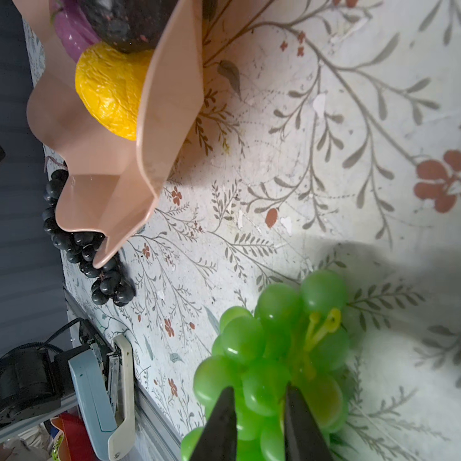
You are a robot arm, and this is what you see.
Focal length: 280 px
Prompt: Is a right pan the correct fix for the lemon at (110, 73) being off-centre?
Response: No

Prompt: Would moving the gripper left in the camera's view bring it closer to the lemon at (110, 73)?
Response: Yes

